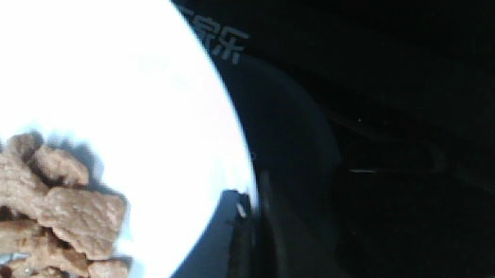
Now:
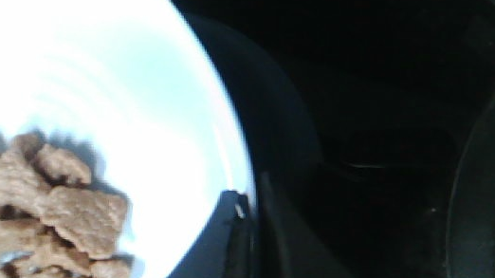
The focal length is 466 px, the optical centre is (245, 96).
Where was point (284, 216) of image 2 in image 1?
on the gripper
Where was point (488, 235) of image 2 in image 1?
out of view
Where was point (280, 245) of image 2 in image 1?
on the gripper
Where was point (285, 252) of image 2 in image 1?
on the gripper
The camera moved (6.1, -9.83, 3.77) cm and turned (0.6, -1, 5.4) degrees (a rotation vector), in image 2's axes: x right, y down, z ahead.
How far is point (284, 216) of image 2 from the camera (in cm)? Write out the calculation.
Match in image 1: it moves with the camera, so can't triangulate
Depth by eye ≈ 9.5 cm
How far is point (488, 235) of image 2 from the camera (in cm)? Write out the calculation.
Match in image 1: out of view, so can't triangulate
Depth by eye ≈ 12.7 cm
